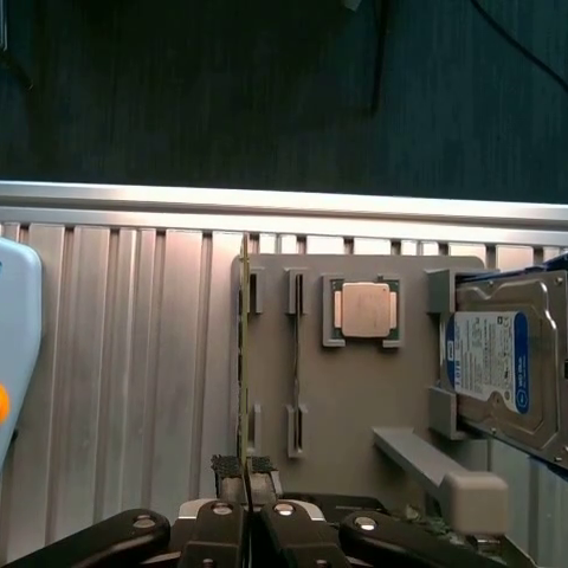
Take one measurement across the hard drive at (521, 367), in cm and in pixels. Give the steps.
Physical span ≈ 10.2 cm
Opposite edges: (521, 273), (521, 449)
Apparent span = 449 - 273 = 176 px
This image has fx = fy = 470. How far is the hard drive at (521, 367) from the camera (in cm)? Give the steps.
Distance from the camera = focal length × physical span / apparent span = 470 × 10.2 / 176 = 27.2 cm
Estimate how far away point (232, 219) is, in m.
0.398
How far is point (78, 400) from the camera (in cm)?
39.2
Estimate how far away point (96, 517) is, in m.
0.385
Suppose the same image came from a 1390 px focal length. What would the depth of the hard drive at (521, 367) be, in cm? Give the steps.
Distance from the camera = focal length × physical span / apparent span = 1390 × 10.2 / 176 = 80.6 cm
